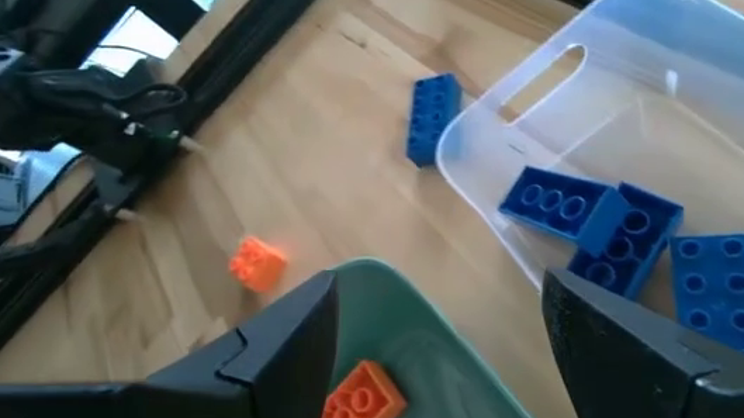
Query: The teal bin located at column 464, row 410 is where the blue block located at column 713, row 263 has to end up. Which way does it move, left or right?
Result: left
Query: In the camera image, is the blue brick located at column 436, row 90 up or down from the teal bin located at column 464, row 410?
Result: up
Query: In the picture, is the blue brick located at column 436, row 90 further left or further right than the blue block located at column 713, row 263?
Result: left
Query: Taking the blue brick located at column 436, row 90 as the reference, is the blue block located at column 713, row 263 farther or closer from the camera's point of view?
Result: closer
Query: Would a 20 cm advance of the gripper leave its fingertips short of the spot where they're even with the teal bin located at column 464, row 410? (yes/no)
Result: no
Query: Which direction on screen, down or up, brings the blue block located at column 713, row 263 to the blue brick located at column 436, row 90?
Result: up
